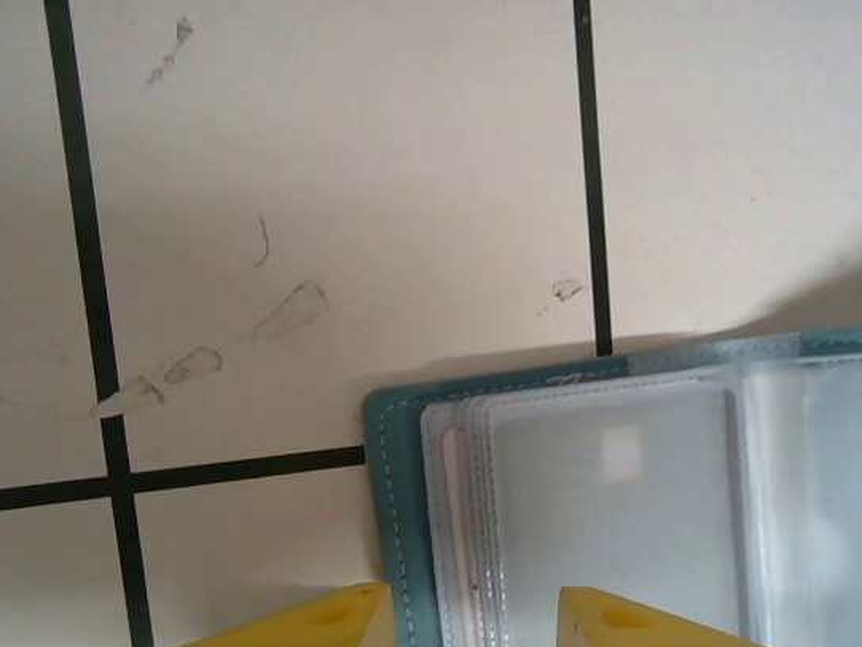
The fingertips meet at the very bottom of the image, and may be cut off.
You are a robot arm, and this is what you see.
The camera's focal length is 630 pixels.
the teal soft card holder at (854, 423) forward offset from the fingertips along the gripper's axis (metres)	0.052
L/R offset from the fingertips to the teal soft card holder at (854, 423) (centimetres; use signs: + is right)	+8.4
